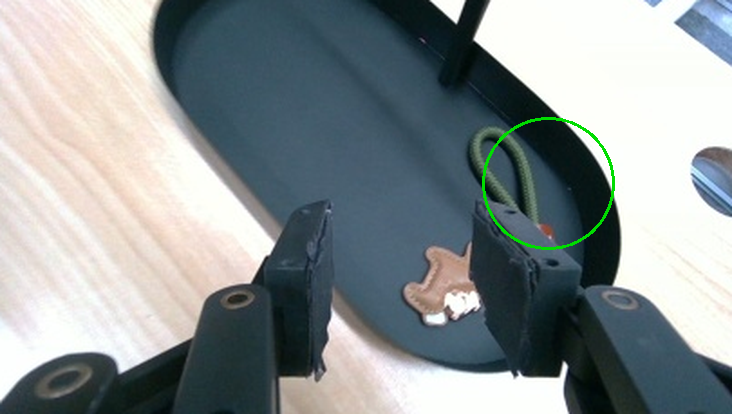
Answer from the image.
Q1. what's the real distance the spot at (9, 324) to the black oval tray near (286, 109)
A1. 0.179 m

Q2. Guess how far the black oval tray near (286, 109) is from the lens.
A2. 0.241 m

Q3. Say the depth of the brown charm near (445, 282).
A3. 0.210 m

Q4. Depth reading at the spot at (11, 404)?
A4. 0.050 m

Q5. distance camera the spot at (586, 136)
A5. 0.251 m

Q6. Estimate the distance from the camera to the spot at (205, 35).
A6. 0.254 m

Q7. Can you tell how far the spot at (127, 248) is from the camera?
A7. 0.207 m

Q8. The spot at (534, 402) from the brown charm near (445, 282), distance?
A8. 0.074 m

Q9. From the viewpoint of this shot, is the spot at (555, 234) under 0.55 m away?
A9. yes

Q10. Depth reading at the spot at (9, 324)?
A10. 0.191 m

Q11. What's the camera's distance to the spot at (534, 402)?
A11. 0.197 m

